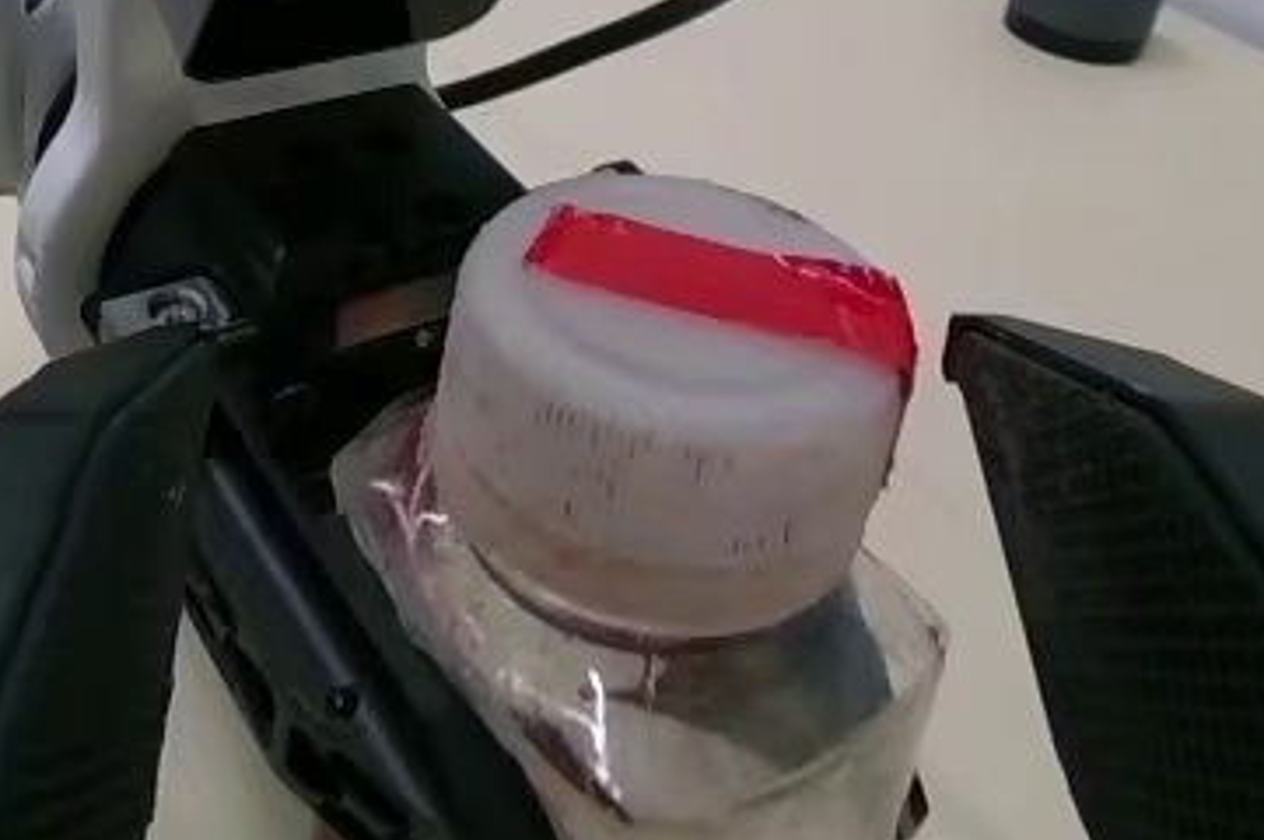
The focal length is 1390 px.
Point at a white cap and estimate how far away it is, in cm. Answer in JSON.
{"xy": [663, 470], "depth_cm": 10.6}
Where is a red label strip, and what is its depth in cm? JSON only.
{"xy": [828, 302], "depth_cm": 11.4}
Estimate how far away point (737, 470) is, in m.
0.106
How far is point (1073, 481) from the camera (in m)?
0.086
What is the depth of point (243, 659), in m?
0.151
